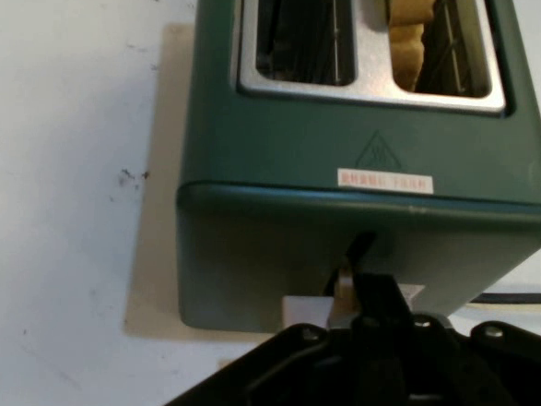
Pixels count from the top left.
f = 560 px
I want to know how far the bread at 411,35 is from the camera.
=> 0.20 meters
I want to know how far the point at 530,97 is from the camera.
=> 0.20 meters
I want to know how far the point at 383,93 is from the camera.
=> 0.19 meters
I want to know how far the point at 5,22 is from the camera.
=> 0.37 meters
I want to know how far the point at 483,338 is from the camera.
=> 0.13 meters
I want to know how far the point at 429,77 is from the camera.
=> 0.24 meters
